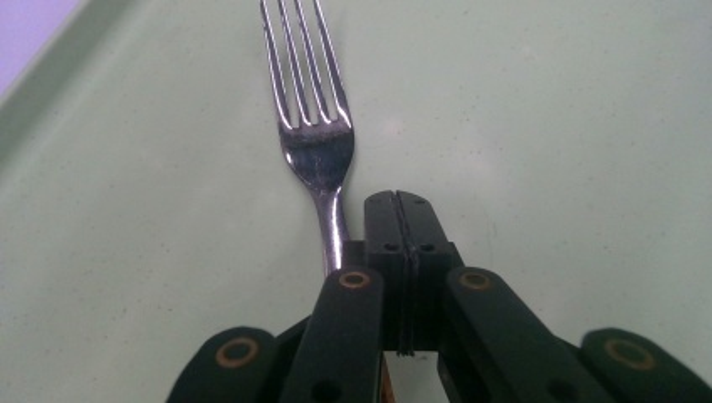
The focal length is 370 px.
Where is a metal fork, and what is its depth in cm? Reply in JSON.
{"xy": [314, 138], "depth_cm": 12.1}
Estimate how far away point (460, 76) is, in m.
0.127
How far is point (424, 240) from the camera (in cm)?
7.6
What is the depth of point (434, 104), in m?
0.124
